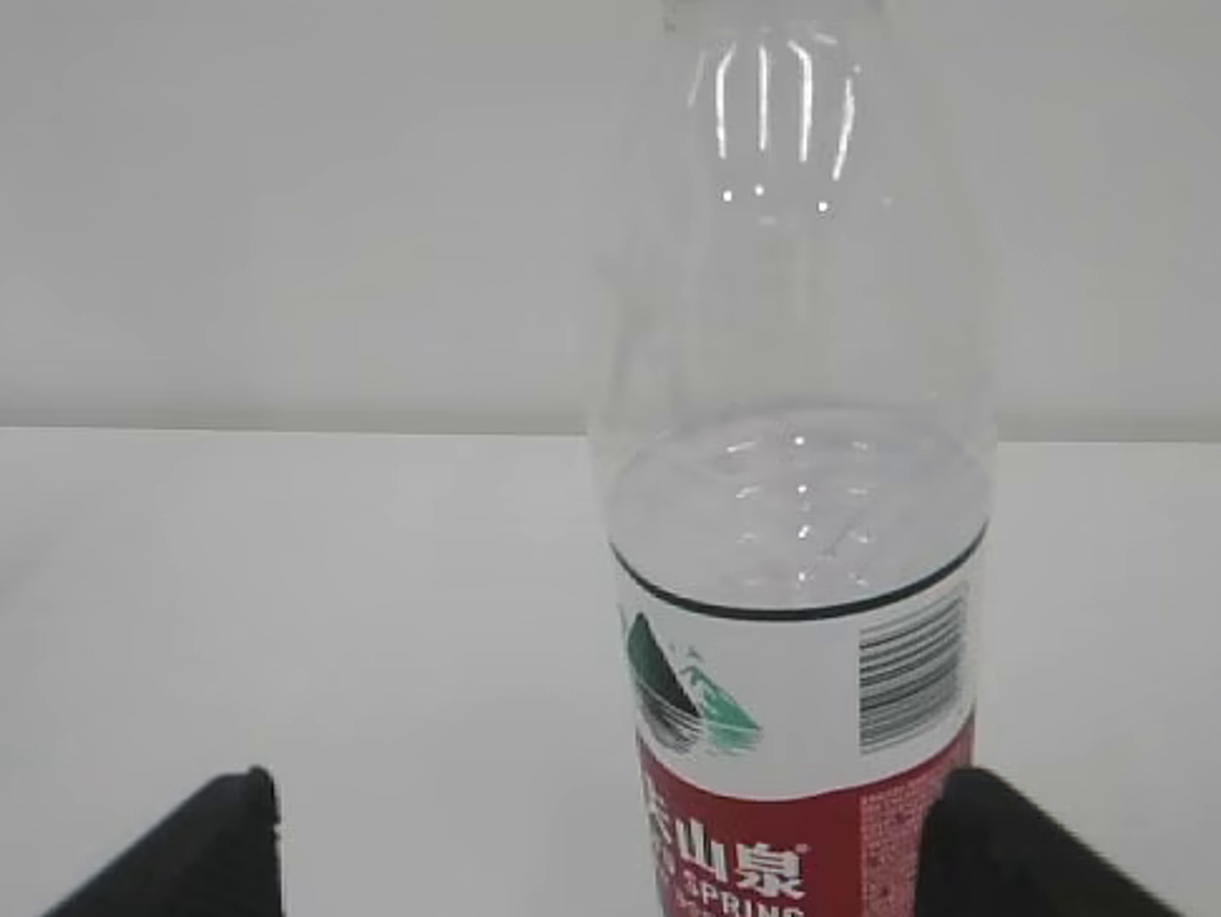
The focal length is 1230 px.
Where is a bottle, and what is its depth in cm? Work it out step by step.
Position in the image: (792, 428)
Endpoints: (611, 547), (978, 547)
Size in the image = 978 - 611 = 367 px
Real size ≈ 5.6 cm
Depth = focal length · real size / size in the image = 1230 · 5.6 / 367 = 18.8 cm
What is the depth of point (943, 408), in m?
0.473
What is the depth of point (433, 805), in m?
0.334
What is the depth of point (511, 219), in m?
0.465
